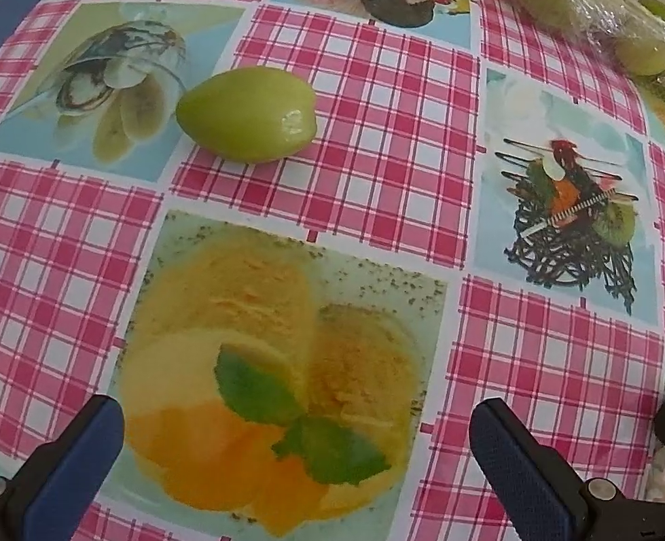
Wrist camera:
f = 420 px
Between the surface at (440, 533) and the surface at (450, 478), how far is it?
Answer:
2.2 centimeters
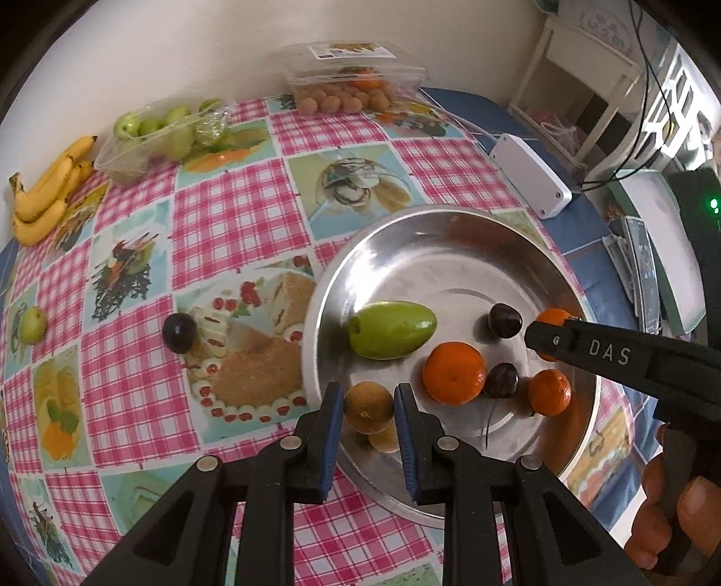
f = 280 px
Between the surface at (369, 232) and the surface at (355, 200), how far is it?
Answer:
7.3 centimeters
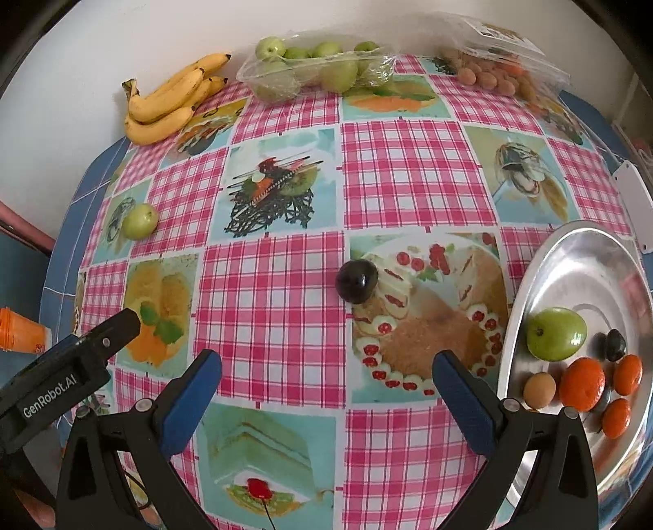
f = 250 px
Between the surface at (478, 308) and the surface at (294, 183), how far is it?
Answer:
17.5 centimeters
